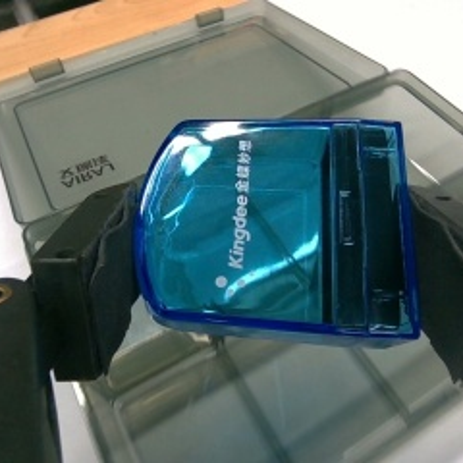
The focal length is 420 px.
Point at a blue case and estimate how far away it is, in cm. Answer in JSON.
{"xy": [274, 232], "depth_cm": 9.4}
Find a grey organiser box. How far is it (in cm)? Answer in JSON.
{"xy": [201, 400], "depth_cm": 16.4}
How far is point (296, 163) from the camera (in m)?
0.10
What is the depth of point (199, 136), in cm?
10.4
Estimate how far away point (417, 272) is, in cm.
9.3
